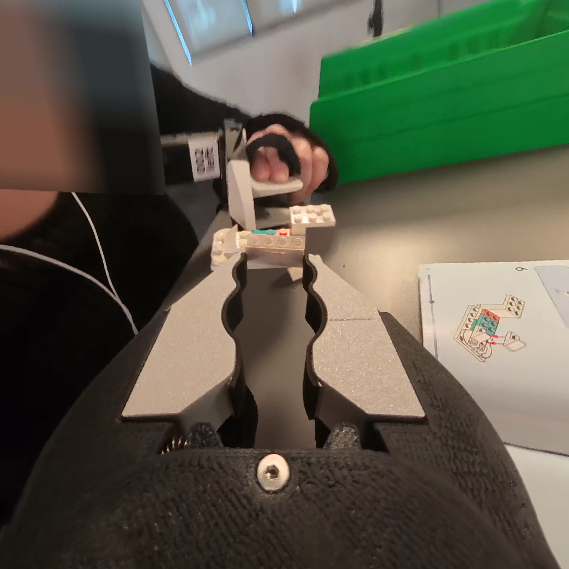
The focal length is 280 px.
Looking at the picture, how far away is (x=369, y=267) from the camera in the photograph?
0.249 meters

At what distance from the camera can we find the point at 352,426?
66 mm

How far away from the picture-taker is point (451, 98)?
0.265 m

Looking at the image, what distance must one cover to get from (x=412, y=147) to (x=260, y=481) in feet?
1.150

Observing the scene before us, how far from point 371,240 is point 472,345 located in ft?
0.452

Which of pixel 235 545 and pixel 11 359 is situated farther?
pixel 11 359

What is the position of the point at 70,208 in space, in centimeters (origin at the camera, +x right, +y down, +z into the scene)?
(-20.4, -7.2, 25.5)

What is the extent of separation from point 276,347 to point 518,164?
0.307 metres

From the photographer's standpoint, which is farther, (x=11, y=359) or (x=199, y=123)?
(x=199, y=123)

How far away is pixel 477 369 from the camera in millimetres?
151

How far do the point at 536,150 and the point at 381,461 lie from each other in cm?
38.2

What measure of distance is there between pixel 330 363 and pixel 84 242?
27.9 cm

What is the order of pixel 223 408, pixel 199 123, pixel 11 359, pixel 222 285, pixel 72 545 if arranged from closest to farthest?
pixel 72 545
pixel 223 408
pixel 222 285
pixel 11 359
pixel 199 123

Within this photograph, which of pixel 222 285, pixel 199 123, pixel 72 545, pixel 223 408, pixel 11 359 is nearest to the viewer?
pixel 72 545

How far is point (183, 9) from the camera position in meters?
2.394

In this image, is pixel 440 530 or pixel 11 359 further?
pixel 11 359

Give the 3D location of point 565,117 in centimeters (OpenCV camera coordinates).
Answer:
(26.4, -15.7, 26.7)

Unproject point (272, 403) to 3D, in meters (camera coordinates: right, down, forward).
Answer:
(-0.009, 0.082, 0.192)

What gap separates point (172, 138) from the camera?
26.6 centimetres

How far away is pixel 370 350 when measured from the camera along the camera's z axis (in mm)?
81

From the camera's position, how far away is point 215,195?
39.3cm

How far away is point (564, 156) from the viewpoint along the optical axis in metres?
0.277

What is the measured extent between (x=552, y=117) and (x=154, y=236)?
1.386 feet
